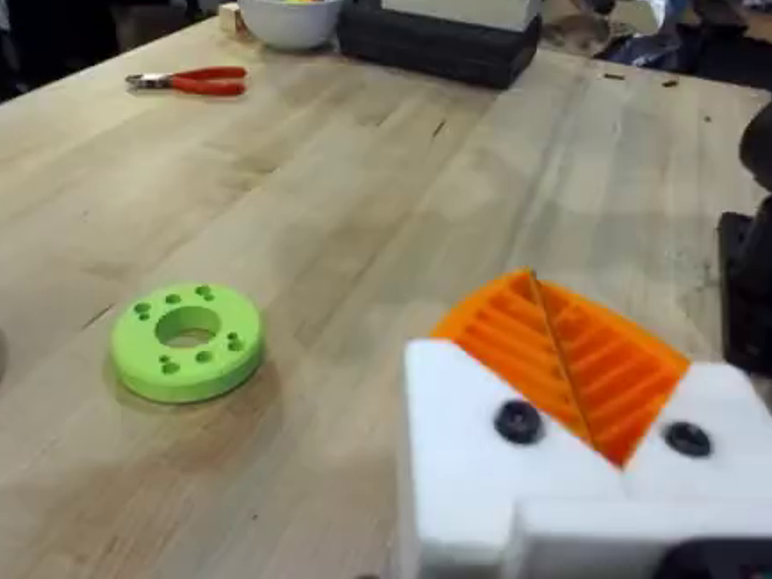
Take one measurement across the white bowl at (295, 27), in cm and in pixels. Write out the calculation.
True size ≈ 12.4 cm
Edges: (241, 11), (339, 11)
Size in pixels = 339 - 241 = 98 px
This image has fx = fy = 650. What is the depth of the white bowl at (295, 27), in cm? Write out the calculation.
Distance from the camera = focal length · true size / size in pixels = 650 · 12.4 / 98 = 82.2 cm
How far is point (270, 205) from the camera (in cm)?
54.1
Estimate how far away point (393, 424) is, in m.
0.362
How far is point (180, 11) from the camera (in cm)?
243.9
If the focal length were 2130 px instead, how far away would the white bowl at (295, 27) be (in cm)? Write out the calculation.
Distance from the camera = focal length · true size / size in pixels = 2130 · 12.4 / 98 = 269.5 cm
